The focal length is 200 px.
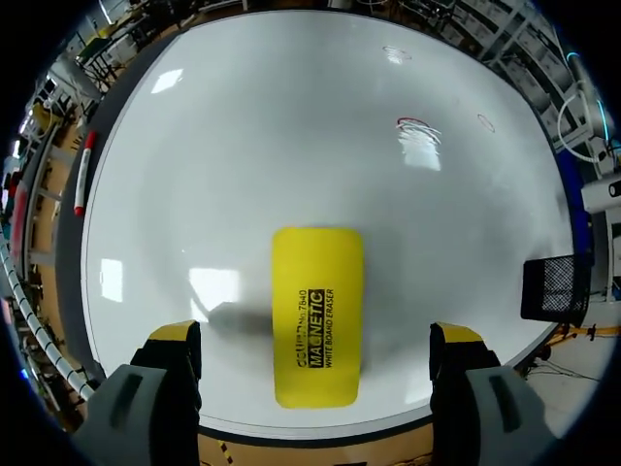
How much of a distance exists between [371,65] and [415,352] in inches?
11.44

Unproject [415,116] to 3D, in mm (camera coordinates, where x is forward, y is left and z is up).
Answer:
(158, -99, 118)

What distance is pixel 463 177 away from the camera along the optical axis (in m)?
0.152

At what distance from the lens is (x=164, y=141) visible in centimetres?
13.7

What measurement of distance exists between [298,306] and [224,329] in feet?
0.207

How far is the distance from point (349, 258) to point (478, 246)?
13.6 cm

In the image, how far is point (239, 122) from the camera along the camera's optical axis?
0.471ft

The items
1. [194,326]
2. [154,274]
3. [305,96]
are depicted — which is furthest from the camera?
[305,96]

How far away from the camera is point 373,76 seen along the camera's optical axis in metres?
0.163

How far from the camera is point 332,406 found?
0.093 m

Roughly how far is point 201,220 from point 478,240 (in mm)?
232

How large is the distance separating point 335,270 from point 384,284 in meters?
0.048

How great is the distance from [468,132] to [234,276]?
10.85 inches

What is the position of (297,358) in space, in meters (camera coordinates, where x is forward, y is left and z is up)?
(0.097, 0.010, -0.066)

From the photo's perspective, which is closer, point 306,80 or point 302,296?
point 302,296

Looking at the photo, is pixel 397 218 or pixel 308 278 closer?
pixel 308 278

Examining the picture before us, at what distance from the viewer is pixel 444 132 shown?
6.25 inches

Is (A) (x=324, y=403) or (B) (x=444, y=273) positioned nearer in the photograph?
(A) (x=324, y=403)

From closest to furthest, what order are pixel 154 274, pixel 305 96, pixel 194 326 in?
pixel 194 326, pixel 154 274, pixel 305 96

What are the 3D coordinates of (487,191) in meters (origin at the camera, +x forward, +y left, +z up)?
(0.153, -0.179, 0.048)

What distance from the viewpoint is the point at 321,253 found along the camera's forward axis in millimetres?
107

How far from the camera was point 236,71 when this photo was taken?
154 mm

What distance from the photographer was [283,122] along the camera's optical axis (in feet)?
0.478
